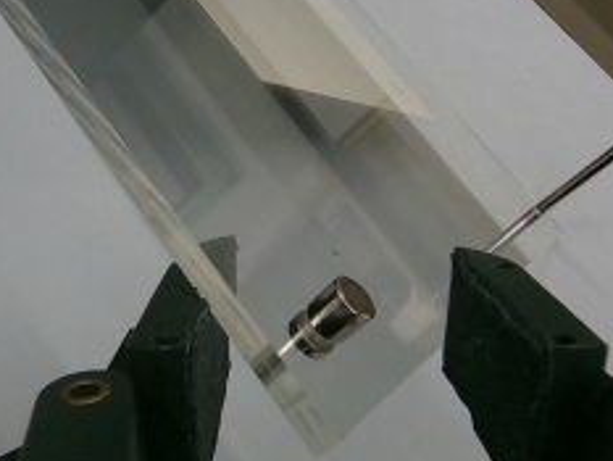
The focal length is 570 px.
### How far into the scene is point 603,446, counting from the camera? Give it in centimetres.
6.9 cm

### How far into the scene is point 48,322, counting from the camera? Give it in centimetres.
15.2 cm

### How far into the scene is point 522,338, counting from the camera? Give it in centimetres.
7.7 cm

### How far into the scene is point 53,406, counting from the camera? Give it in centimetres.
6.3 cm

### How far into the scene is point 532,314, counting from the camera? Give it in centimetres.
7.9 cm

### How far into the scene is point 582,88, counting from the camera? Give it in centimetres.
40.8 cm

